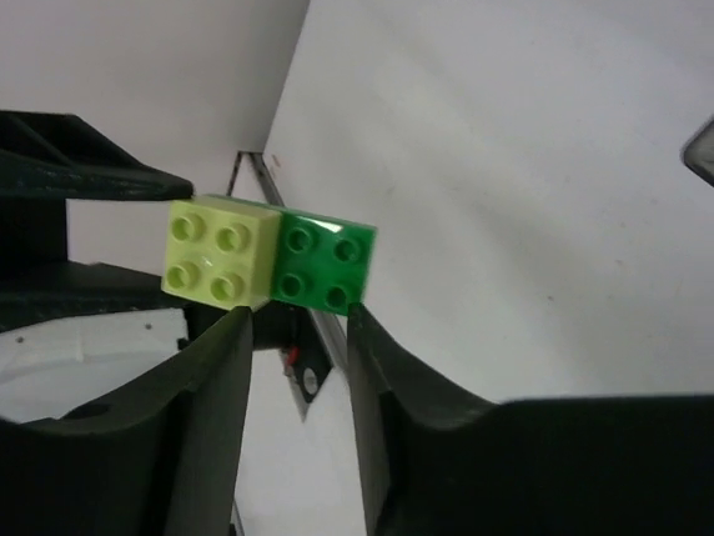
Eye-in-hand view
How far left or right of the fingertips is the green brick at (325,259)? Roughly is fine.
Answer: 8mm right.
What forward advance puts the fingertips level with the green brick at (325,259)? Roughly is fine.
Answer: 21mm.
